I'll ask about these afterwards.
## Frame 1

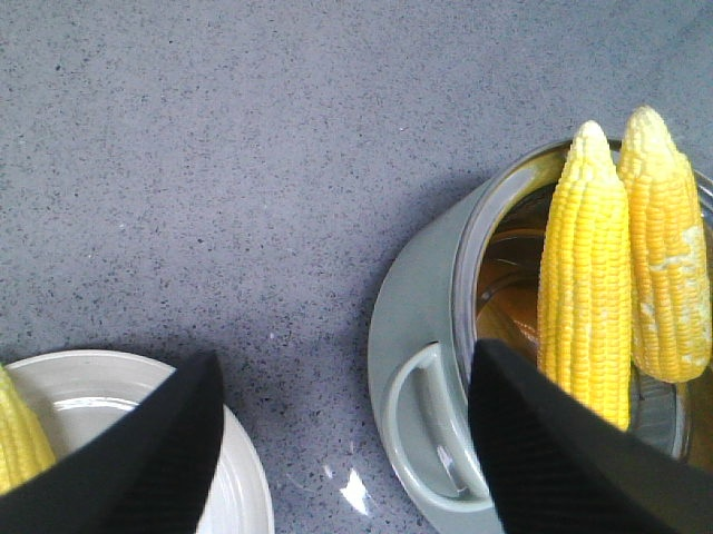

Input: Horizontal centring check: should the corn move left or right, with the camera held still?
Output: left
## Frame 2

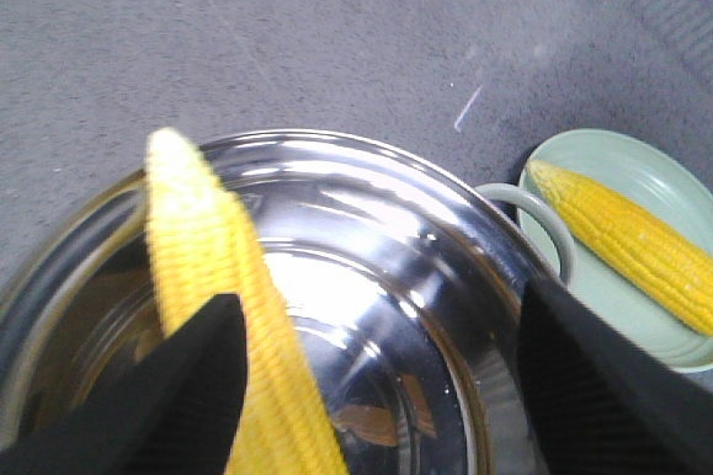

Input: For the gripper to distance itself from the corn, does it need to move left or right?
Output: left
